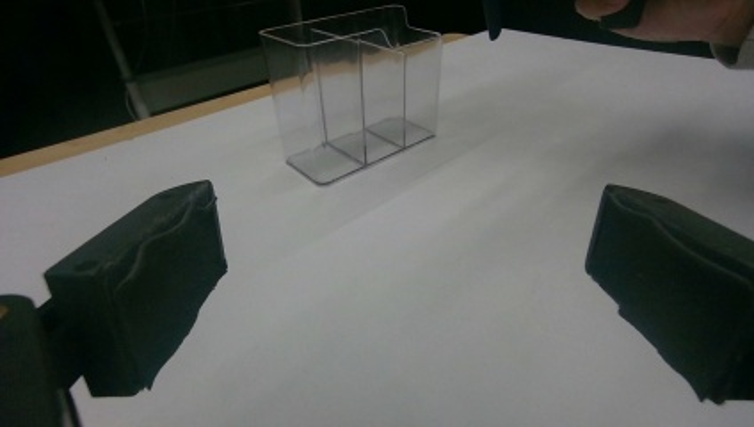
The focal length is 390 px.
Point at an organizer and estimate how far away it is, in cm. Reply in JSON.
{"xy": [356, 98], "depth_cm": 27.3}
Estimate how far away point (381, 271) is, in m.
0.220
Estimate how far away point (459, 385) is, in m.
0.164
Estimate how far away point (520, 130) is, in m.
0.359
